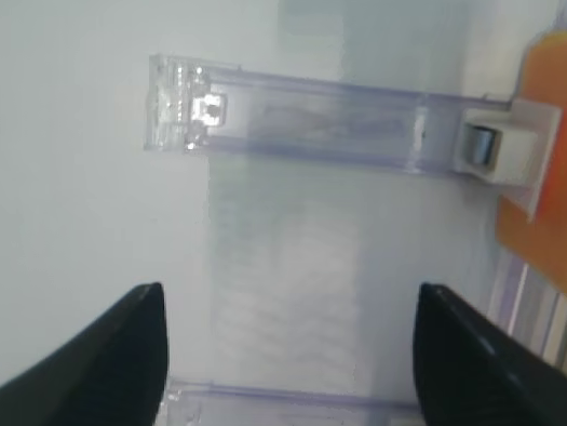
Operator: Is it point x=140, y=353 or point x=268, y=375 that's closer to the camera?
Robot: point x=140, y=353
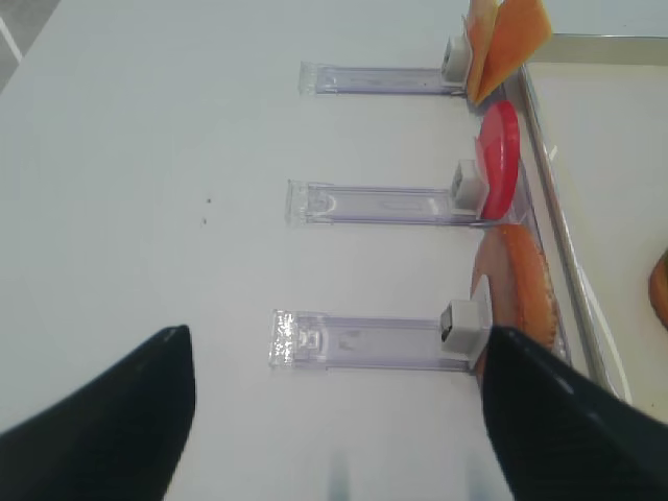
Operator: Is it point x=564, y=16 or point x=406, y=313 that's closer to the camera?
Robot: point x=406, y=313
